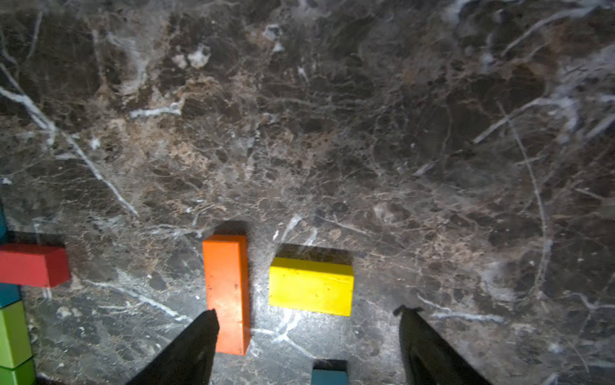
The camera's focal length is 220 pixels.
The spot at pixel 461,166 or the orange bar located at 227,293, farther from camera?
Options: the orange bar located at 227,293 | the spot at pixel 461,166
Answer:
the orange bar located at 227,293
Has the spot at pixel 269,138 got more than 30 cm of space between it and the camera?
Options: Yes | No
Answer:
No
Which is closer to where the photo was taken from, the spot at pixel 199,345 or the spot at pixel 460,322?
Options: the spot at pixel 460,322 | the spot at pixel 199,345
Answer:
the spot at pixel 199,345
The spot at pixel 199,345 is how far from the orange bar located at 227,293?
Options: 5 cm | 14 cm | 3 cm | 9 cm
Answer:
9 cm
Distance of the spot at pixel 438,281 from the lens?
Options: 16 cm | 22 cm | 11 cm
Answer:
16 cm
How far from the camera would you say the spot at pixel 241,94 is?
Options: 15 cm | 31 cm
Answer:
15 cm
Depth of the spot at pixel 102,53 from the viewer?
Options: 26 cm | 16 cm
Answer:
16 cm
